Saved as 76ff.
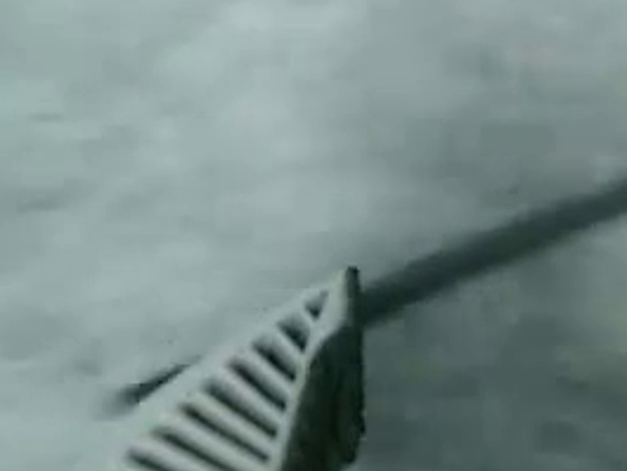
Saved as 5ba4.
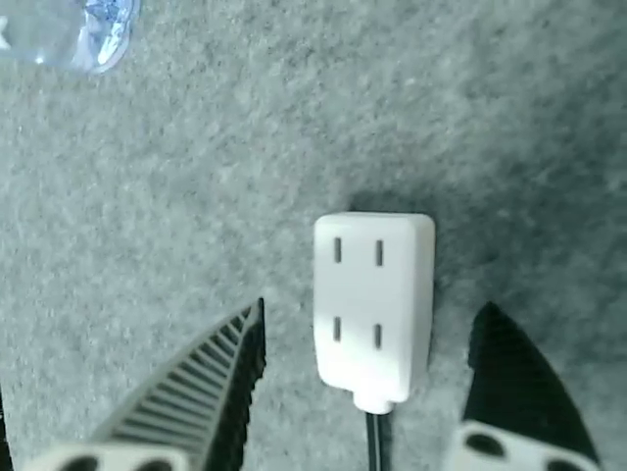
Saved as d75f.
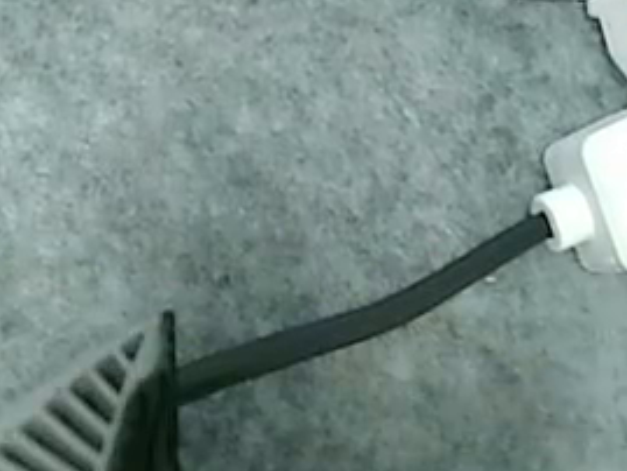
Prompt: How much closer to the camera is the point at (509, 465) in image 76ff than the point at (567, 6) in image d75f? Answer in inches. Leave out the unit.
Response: 3

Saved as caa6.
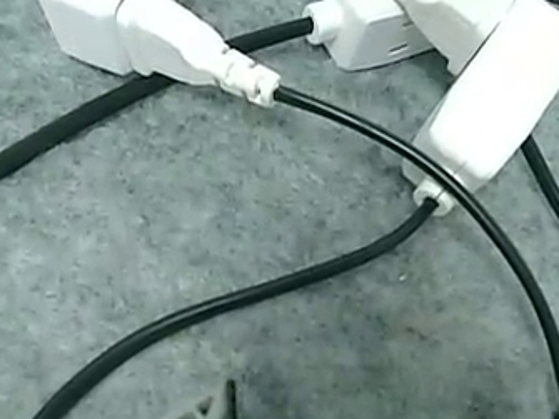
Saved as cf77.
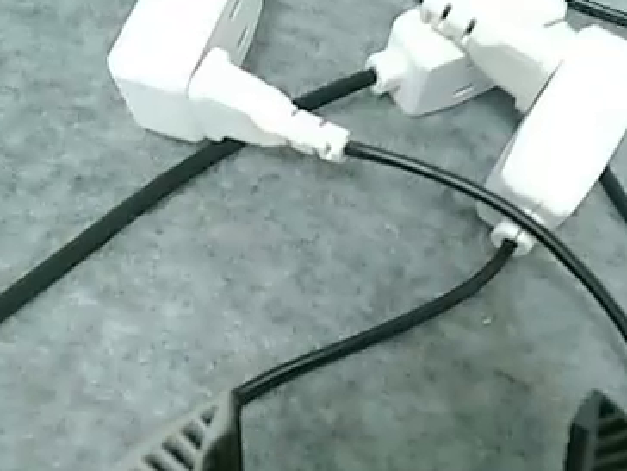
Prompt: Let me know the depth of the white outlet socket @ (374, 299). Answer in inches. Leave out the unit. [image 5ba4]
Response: 5

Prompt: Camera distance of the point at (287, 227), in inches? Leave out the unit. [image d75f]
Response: 7

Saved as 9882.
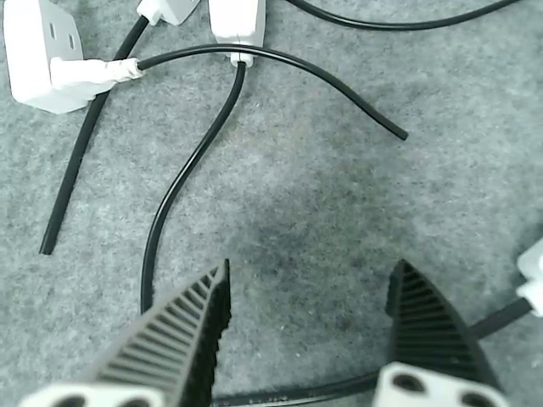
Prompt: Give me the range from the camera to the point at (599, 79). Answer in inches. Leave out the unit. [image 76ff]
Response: 7

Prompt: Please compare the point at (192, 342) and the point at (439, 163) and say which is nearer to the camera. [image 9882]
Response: point at (192, 342)

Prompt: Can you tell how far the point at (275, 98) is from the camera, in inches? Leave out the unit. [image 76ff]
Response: 7

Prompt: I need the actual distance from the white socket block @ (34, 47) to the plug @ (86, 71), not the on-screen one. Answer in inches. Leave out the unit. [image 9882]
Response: 1

